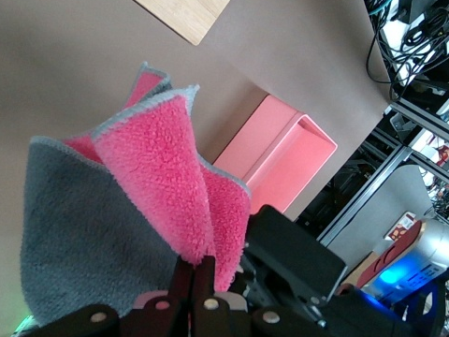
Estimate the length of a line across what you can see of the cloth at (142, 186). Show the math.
Real size ≈ 9.5 cm
Opposite edges: (24, 215), (217, 169)
Size in the image = sqrt((217 - 24)^2 + (215 - 169)^2) = 198 px
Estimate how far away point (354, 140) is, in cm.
124.0
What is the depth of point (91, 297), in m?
0.166
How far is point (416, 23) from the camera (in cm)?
104.6
